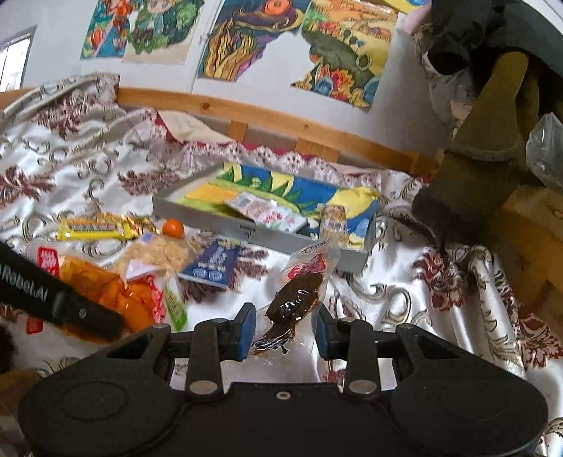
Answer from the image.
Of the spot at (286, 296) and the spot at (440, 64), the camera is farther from the spot at (440, 64).
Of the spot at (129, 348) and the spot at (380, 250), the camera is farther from the spot at (380, 250).
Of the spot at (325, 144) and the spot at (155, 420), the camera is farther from the spot at (325, 144).
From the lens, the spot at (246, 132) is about 0.71 metres away.
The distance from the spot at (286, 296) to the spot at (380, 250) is 0.31 metres.
